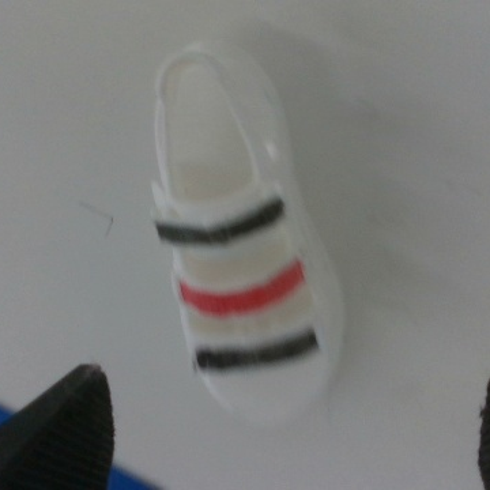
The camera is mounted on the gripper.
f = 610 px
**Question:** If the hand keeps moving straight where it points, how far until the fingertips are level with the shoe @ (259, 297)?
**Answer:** 8.6 cm.

